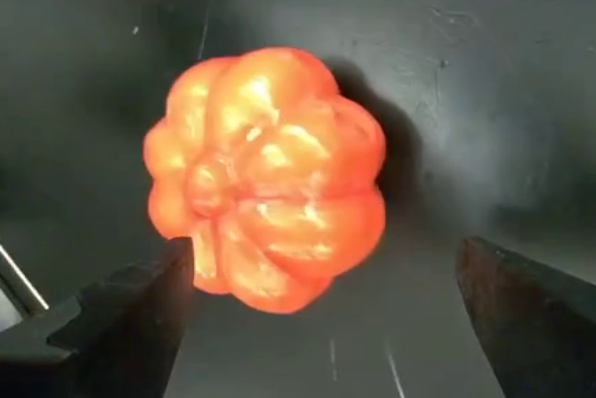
### Need the left-right offset of the tomato wrt the fingertips.
2.0 centimeters to the left

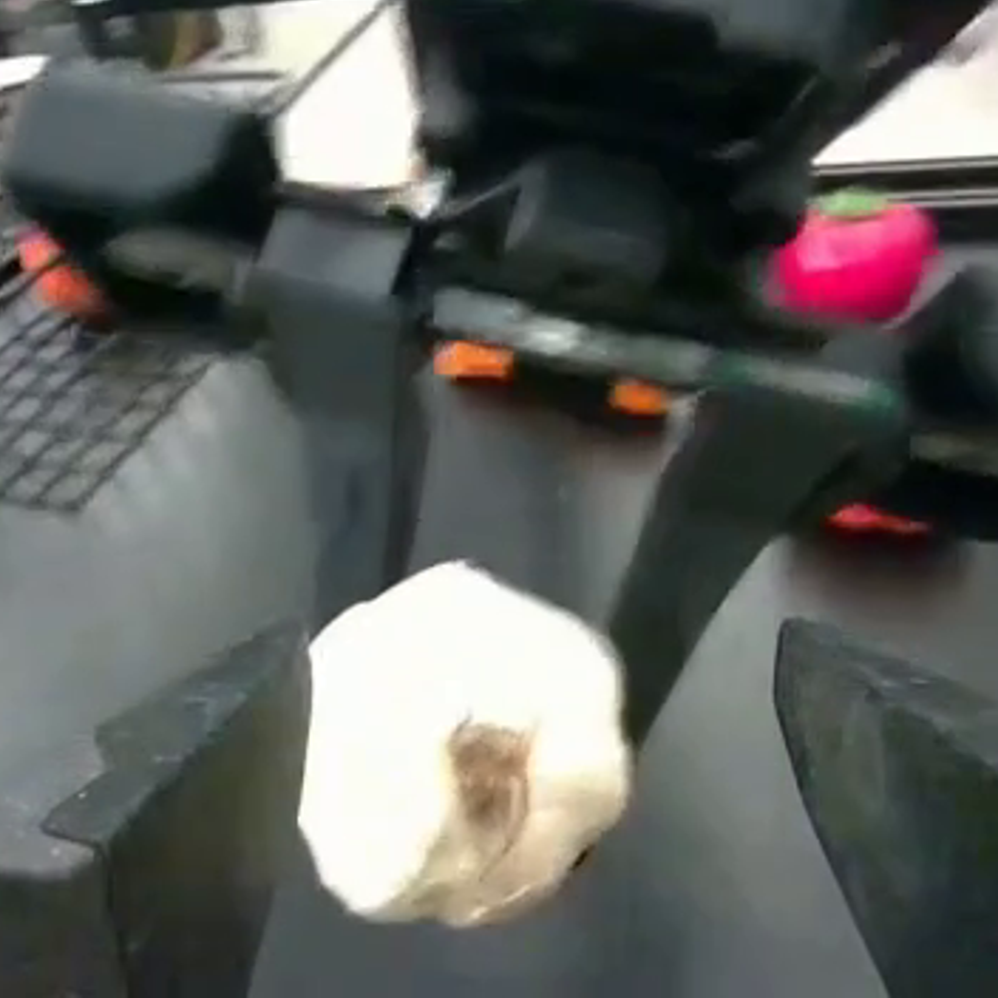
### Need the left-right offset of the red bell pepper at (849, 265) wrt the fingertips.
16.9 centimeters to the right

